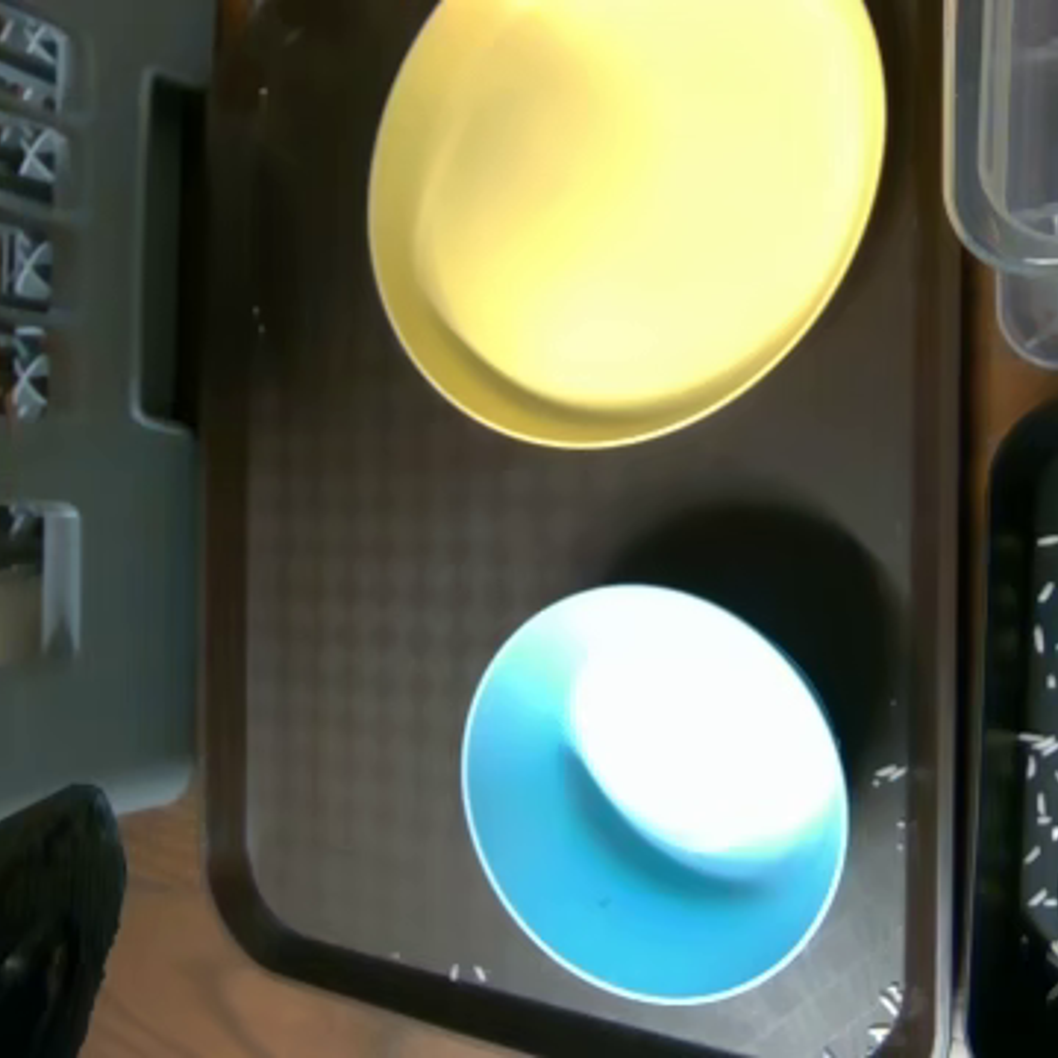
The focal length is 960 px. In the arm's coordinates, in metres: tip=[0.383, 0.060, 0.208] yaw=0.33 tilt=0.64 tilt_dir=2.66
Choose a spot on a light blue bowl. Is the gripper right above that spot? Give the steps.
Light blue bowl: pixel (662, 880)
Where the gripper would land: (905, 654)
Error right in the image ~ -0.077 m
Error up in the image ~ -0.078 m
Image right, in the arm's axes = (cos(yaw), sin(yaw)) = (cos(0.33), sin(0.33)) = (0.946, 0.324)
Image up, in the arm's axes = (-sin(yaw), cos(yaw)) = (-0.324, 0.946)
Move = error right * image right + error up * image up = -0.077 * (0.946, 0.324) + (-0.078) * (-0.324, 0.946) = (-0.048, -0.099) m
Target = tip + move = (0.383, 0.060) + (-0.048, -0.099) = (0.335, -0.039) m
Length of the move = sqrt((-0.048)**2 + (-0.099)**2) = 0.110 m
Lined up (within 0.02 m)? 0.110 >= 0.02, so no
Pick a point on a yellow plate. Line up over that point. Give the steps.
Yellow plate: pixel (630, 151)
Where the gripper would land: (905, 654)
Error right in the image ~ -0.090 m
Error up in the image ~ 0.167 m
Image right, in the arm's axes = (cos(yaw), sin(yaw)) = (cos(0.33), sin(0.33)) = (0.946, 0.324)
Image up, in the arm's axes = (-sin(yaw), cos(yaw)) = (-0.324, 0.946)
Move = error right * image right + error up * image up = -0.090 * (0.946, 0.324) + 0.167 * (-0.324, 0.946) = (-0.139, 0.129) m
Target = tip + move = (0.383, 0.060) + (-0.139, 0.129) = (0.244, 0.189) m
Length of the move = sqrt((-0.139)**2 + 0.129**2) = 0.190 m
Already lined up (within 0.02 m)? 0.190 >= 0.02, so no
